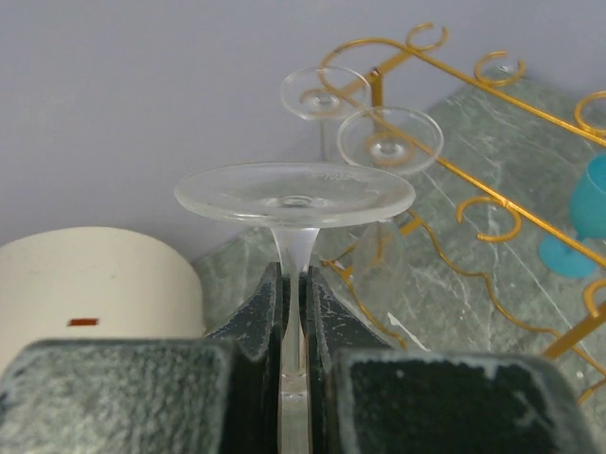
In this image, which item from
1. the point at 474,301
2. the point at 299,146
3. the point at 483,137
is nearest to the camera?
the point at 474,301

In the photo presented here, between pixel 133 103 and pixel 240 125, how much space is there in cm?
14.9

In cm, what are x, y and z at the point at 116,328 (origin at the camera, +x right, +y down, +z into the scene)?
(-16.0, 8.6, 31.8)

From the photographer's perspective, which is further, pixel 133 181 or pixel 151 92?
pixel 133 181

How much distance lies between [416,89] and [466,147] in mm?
147

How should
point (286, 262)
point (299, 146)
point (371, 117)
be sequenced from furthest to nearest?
point (299, 146), point (371, 117), point (286, 262)

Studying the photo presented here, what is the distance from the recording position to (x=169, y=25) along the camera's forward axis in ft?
1.24

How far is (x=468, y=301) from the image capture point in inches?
20.53

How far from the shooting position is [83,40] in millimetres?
342

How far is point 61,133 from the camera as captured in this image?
1.246 ft

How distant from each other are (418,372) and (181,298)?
15.92 inches

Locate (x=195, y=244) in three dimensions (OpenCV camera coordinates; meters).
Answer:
(-0.175, 0.025, 0.611)

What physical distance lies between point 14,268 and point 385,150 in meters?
0.35

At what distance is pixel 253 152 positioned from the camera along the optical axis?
0.56 metres

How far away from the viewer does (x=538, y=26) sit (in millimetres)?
761

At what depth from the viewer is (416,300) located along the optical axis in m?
0.53

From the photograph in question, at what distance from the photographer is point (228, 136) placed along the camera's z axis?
0.52 meters

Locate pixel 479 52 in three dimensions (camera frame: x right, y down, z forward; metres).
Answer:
(0.367, -0.366, 0.759)

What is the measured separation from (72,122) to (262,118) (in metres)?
0.24

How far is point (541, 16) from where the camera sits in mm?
745

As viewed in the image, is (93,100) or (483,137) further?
(483,137)

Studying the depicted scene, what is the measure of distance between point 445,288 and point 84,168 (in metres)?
0.50

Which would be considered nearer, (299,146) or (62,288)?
(62,288)
